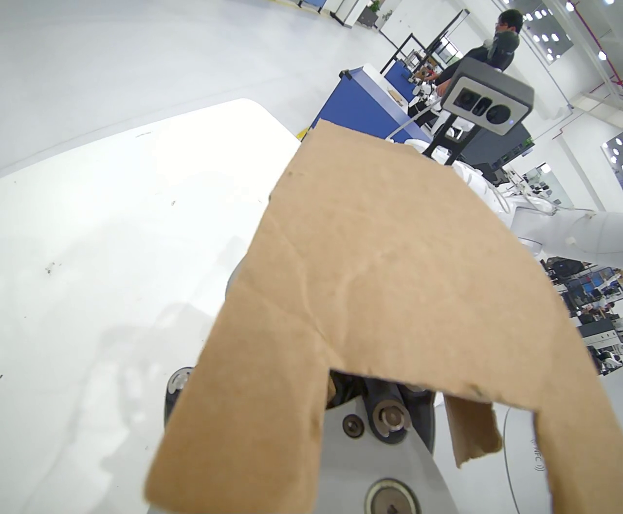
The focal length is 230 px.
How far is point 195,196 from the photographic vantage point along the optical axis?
1.268ft

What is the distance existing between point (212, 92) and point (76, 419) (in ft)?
6.919

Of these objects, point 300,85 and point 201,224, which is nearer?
point 201,224

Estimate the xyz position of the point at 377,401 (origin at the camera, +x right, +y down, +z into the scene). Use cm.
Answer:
(2.1, 3.8, 6.3)

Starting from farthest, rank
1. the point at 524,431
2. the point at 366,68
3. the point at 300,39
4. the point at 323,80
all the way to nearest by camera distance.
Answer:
the point at 300,39
the point at 323,80
the point at 366,68
the point at 524,431

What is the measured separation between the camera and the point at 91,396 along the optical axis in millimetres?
215

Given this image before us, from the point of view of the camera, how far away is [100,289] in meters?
0.260

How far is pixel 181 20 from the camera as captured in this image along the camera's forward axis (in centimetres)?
193.5

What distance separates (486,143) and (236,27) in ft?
14.426

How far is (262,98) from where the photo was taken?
2022 mm

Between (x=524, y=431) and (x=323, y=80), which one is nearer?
(x=524, y=431)

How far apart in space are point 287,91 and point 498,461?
9.576ft

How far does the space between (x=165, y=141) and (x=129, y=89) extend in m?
1.436

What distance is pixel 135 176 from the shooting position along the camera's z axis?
1.124ft

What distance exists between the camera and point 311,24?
406.0 cm

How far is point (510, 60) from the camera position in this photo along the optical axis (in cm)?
154.7

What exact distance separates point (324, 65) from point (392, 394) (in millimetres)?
4385

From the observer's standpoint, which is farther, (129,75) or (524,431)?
(129,75)

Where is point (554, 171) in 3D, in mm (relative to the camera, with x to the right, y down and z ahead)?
(5640, -2052, 4774)

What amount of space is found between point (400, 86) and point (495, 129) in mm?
2802

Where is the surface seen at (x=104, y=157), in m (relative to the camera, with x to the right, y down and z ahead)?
(-0.296, -0.157, 0.329)

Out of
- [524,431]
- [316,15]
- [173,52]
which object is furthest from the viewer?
[316,15]

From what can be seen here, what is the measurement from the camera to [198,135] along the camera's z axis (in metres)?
0.452
